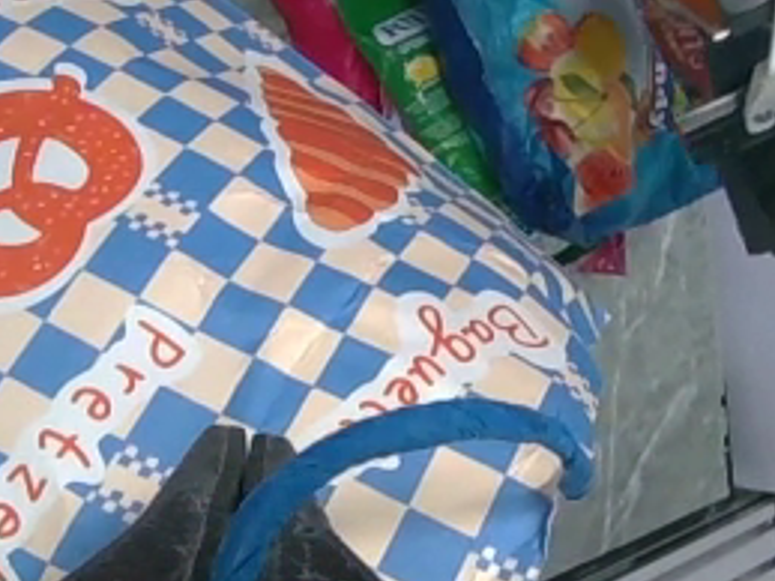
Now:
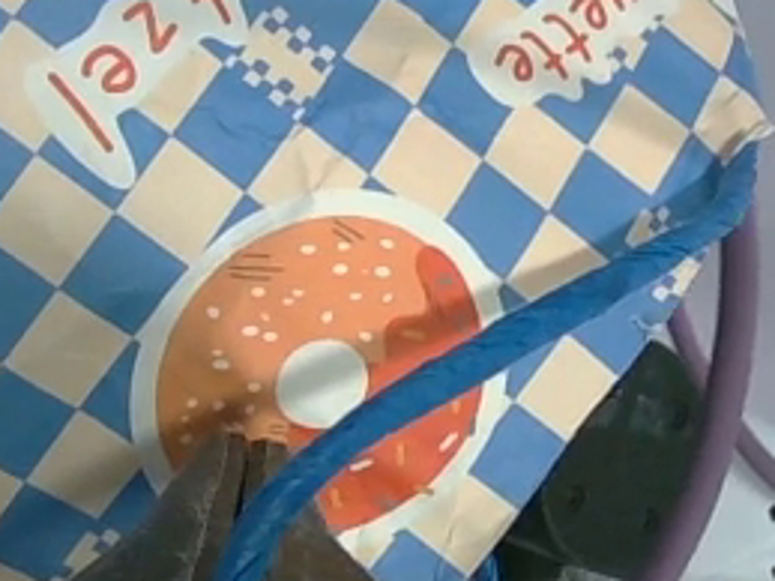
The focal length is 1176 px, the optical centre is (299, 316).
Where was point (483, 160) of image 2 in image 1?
out of view
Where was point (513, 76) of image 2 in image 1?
out of view
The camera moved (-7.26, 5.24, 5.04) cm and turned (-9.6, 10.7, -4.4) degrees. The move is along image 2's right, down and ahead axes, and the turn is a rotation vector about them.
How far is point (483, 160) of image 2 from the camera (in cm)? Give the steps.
Same point in image 1: out of view, so can't triangulate
Estimated depth ≈ 15.7 cm
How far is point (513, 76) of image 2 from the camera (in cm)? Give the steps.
Same point in image 1: out of view, so can't triangulate
Estimated depth ≈ 15.9 cm
